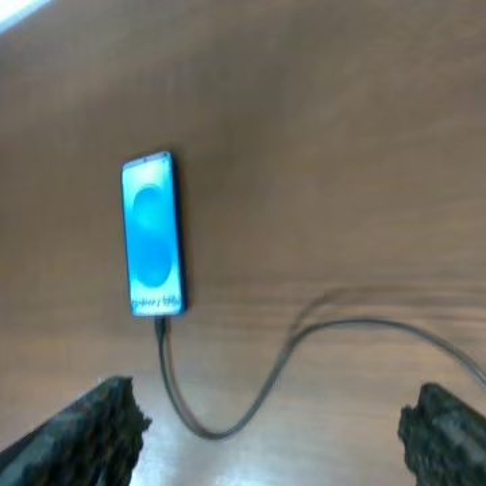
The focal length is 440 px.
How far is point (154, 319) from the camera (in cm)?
45.3
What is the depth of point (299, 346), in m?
0.368
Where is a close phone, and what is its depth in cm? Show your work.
Location: (150, 191)
Edges: (147, 157), (159, 314)
Size in the image = sqrt((159 - 147)^2 + (314 - 157)^2) = 157 px
True size: about 16.1 cm
Depth = focal length * true size / size in the image = 440 * 16.1 / 157 = 45.1 cm
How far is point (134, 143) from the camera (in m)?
0.477
